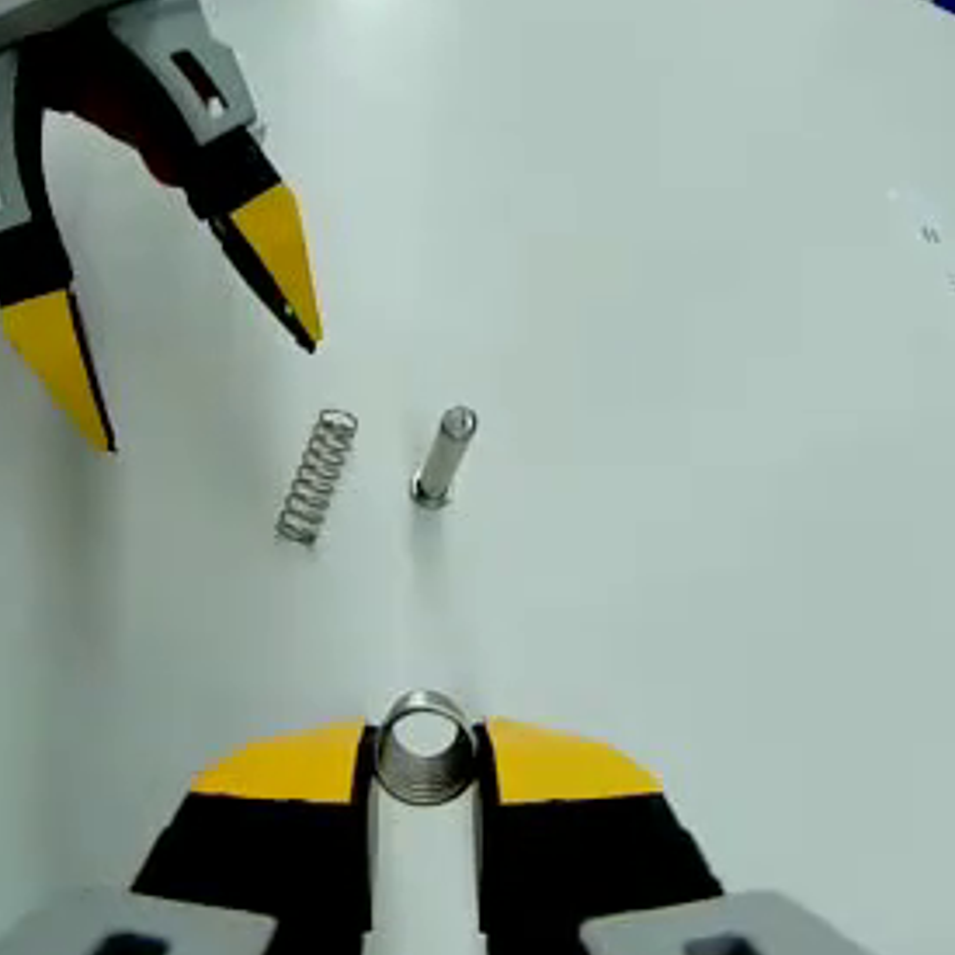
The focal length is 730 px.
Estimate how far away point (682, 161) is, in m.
0.411
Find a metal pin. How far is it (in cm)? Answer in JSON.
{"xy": [432, 491], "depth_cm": 26.8}
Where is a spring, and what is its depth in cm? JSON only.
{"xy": [300, 519], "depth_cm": 26.4}
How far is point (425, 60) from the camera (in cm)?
42.2
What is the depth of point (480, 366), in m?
0.313
